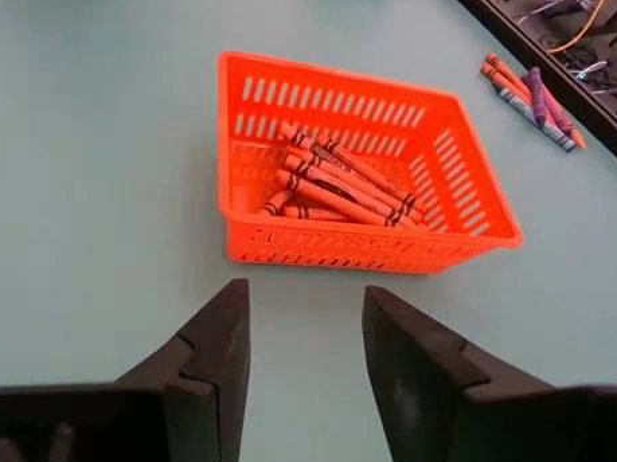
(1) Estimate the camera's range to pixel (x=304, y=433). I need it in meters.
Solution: about 0.189 meters
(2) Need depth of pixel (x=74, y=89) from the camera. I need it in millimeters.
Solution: about 254 millimeters
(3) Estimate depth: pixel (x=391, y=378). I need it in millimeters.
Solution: about 86 millimeters
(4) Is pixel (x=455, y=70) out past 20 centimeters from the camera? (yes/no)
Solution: yes
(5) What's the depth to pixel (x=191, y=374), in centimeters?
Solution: about 6.3 centimeters
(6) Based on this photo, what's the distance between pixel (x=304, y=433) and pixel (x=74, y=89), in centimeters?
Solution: about 23.3 centimeters
